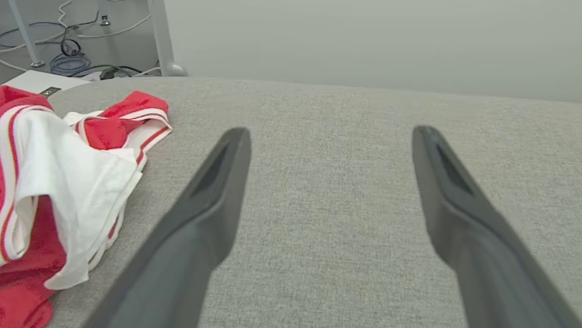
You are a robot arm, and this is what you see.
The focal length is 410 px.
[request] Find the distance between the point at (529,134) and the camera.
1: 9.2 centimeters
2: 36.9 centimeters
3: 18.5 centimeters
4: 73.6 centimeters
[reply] 2
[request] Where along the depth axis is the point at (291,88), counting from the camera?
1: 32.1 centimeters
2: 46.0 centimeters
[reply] 2
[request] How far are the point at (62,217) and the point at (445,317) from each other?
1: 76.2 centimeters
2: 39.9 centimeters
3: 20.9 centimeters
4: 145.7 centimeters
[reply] 3
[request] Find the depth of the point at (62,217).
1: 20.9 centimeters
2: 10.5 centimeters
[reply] 1
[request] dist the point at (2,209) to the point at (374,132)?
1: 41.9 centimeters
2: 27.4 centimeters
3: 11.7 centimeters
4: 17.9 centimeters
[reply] 2
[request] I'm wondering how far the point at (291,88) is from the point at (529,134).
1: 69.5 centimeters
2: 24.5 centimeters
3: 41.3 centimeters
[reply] 2
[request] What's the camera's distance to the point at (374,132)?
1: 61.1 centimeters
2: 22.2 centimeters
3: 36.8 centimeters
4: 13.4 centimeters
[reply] 3
